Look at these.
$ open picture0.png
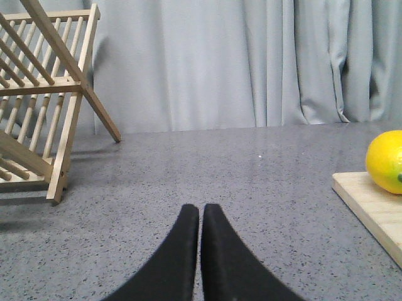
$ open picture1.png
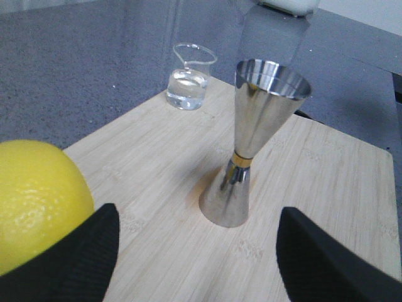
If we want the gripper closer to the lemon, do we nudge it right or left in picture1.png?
left

